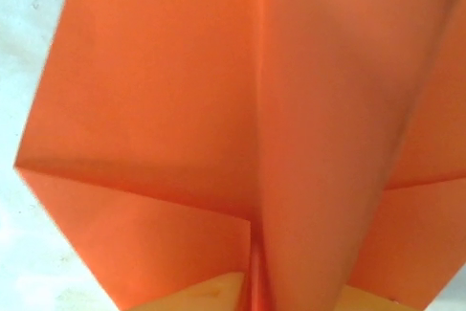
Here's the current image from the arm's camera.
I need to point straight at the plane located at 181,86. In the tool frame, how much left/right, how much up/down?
Left 0.8 inches, then up 1.9 inches
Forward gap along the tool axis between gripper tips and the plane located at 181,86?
Approximately 0.6 inches
